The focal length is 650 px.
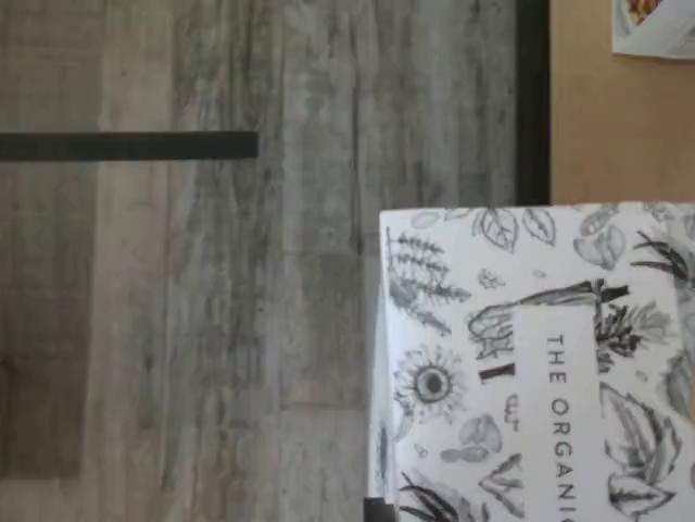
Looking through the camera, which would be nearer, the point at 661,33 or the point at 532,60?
the point at 661,33

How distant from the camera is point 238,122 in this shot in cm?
42.6

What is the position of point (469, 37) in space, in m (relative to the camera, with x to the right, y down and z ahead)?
(0.075, -0.156, 0.436)

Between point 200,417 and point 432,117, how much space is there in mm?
241

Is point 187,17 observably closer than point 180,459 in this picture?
No

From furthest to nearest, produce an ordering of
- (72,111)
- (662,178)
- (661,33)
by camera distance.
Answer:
(72,111)
(662,178)
(661,33)

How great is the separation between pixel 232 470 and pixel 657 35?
33.7 cm

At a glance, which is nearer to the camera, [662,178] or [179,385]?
[662,178]

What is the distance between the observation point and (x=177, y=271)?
1.361ft

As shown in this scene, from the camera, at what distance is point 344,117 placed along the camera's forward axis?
0.428 metres

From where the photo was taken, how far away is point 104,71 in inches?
16.87

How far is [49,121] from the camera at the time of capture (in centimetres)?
42.4

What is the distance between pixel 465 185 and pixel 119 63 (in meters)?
0.238

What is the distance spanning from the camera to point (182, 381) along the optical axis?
407 millimetres

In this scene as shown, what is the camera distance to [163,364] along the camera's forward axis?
0.408 metres

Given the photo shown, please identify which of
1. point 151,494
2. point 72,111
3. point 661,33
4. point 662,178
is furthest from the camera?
point 72,111

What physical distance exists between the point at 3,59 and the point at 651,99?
39.8 cm

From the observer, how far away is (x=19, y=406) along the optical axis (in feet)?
1.324

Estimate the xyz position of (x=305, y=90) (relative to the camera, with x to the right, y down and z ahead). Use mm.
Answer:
(-33, -119, 429)

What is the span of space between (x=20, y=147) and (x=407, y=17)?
265 mm

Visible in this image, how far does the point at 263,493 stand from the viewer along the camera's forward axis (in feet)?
1.315

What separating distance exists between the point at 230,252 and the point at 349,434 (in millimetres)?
136

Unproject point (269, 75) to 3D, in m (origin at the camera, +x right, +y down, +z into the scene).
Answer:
(-0.057, -0.129, 0.430)
